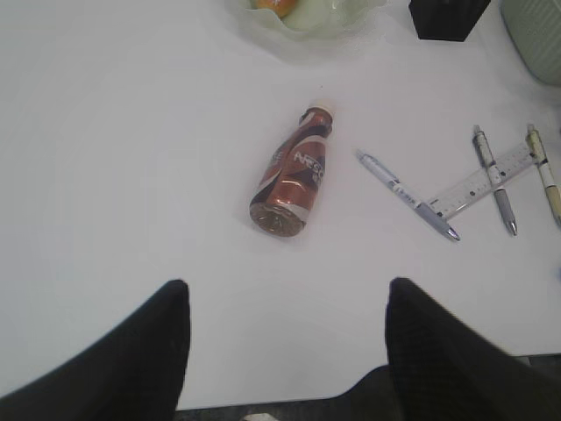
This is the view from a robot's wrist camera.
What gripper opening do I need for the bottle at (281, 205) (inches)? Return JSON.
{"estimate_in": 2.2}
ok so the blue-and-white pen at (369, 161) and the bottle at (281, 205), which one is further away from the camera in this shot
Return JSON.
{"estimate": "blue-and-white pen"}
